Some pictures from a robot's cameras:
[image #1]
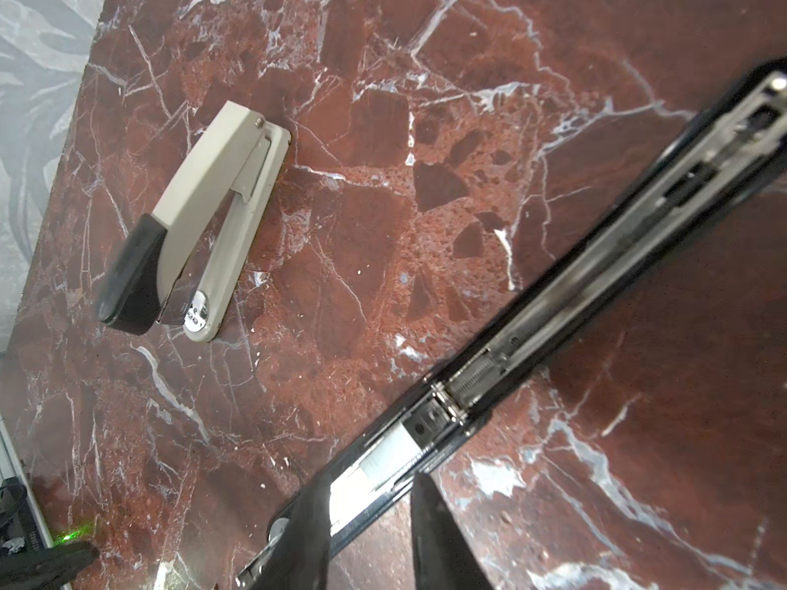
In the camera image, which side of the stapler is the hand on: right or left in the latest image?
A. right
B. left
A
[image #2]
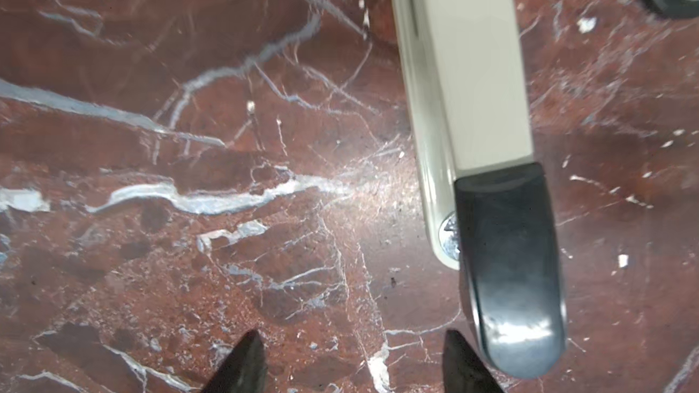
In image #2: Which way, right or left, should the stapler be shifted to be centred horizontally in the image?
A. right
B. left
B
